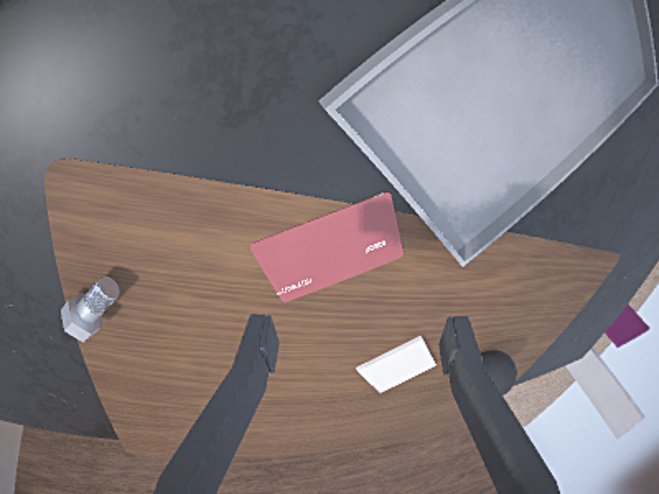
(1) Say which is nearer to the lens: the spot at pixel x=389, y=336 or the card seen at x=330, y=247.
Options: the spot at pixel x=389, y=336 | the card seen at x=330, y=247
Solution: the card seen at x=330, y=247
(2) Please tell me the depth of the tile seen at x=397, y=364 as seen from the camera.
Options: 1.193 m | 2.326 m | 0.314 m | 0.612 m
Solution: 0.314 m
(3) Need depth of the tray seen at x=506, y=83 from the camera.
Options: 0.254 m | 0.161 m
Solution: 0.161 m
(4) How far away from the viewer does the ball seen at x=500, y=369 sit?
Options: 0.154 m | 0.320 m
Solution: 0.320 m
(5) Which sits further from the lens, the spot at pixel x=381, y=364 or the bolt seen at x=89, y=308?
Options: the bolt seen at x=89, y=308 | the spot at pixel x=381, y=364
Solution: the spot at pixel x=381, y=364
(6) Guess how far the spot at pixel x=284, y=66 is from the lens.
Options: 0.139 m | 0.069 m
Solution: 0.139 m
